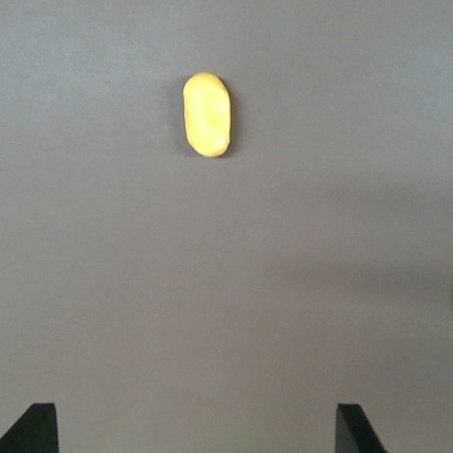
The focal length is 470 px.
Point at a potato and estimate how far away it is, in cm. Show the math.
Pixel: (208, 114)
Edges: (207, 72), (207, 156)
Size in pixels = 156 - 72 = 84 px
True size ≈ 9.2 cm
Depth = focal length × true size / size in pixels = 470 × 9.2 / 84 = 51.5 cm
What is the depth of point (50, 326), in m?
0.67
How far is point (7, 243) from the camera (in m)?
0.64
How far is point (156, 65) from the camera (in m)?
0.56
